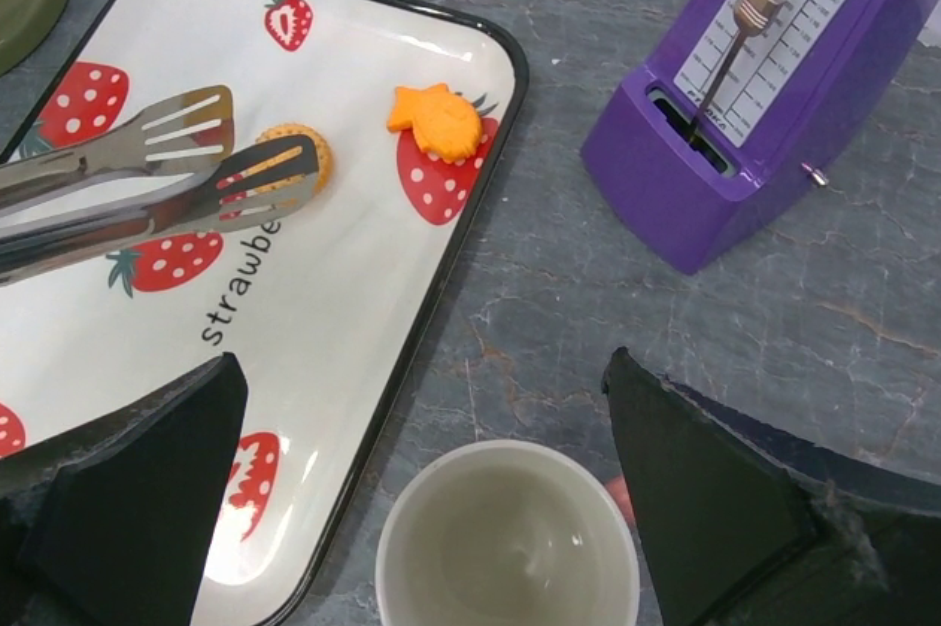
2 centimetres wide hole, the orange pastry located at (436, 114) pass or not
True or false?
False
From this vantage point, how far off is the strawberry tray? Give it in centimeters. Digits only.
34.0
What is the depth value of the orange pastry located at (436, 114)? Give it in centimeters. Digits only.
35.1
